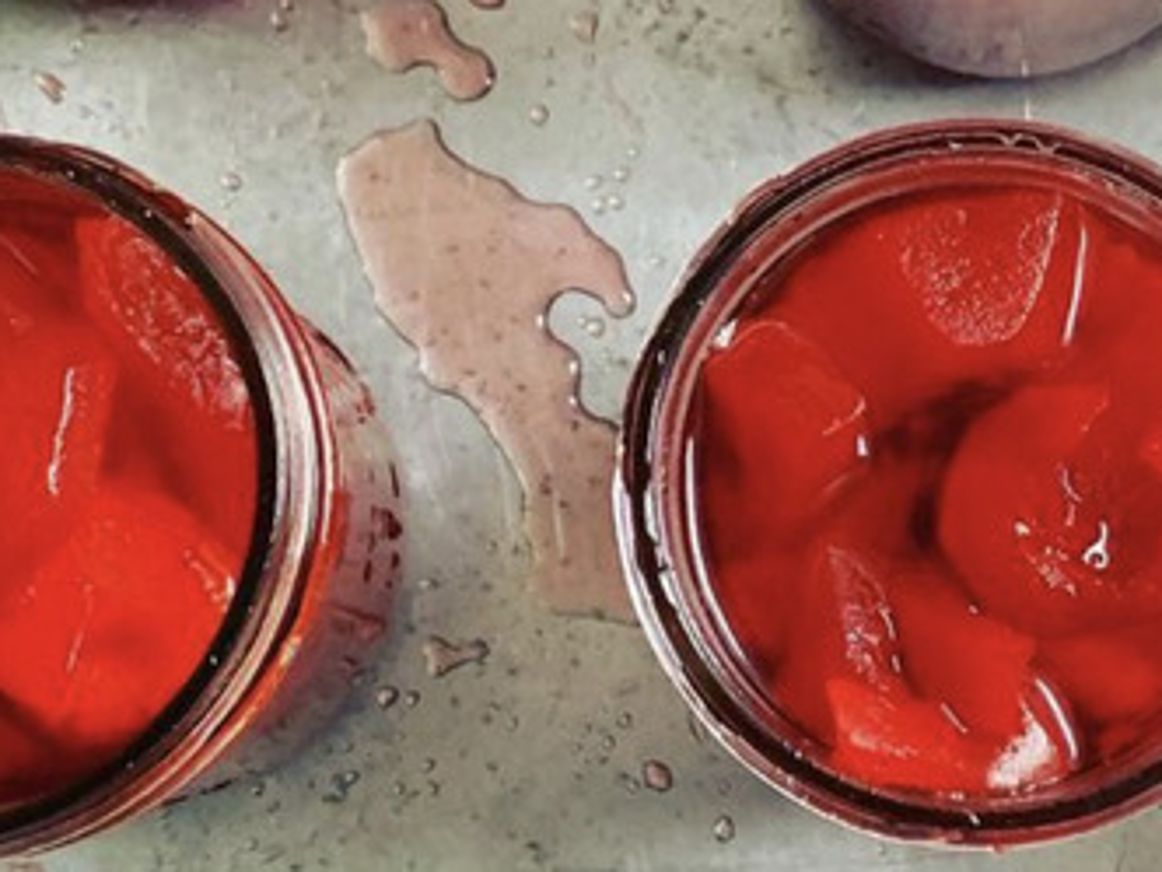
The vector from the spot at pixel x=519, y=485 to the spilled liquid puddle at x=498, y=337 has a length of 1.9 cm.
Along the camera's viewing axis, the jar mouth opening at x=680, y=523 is 43.2 cm out.
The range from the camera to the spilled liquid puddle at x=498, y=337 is 49.1 cm.
